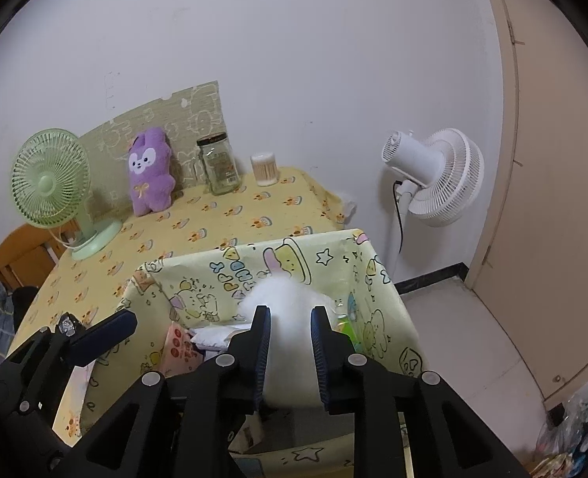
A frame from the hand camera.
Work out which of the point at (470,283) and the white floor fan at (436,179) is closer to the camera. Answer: the white floor fan at (436,179)
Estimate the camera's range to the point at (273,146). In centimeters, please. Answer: 62.4 centimeters
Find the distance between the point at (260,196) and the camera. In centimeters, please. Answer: 50.2 centimeters
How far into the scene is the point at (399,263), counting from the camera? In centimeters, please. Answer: 97.8 centimeters
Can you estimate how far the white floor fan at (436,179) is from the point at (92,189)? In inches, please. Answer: 39.1 inches
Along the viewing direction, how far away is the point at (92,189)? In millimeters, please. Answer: 550 millimeters
